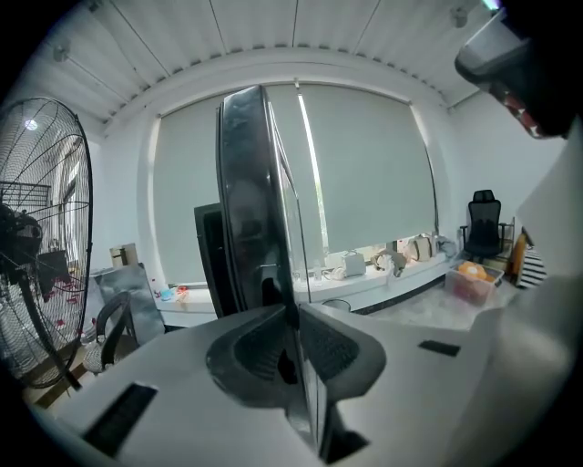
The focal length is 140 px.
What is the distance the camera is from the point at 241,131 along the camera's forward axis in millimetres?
101

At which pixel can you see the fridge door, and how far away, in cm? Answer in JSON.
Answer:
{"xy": [250, 200], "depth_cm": 10.5}

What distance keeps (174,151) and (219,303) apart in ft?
5.52

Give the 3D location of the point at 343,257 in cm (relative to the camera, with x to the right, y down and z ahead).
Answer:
(53.5, 20.6, 127.2)

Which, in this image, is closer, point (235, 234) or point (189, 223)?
point (235, 234)

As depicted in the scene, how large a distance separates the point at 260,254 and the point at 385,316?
5.222 ft

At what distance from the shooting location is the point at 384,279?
3.686 ft

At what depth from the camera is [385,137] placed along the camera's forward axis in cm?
122.1

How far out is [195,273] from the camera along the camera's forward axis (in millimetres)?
1257

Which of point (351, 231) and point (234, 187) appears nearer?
point (234, 187)

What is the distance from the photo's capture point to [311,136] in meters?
1.19

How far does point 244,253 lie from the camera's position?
107mm

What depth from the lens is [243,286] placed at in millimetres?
108

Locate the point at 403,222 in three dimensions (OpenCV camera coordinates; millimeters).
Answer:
(1330, -166, 1328)

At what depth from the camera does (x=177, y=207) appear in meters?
1.18

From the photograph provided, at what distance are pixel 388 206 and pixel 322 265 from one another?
3.203 feet

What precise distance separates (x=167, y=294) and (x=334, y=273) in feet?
5.83
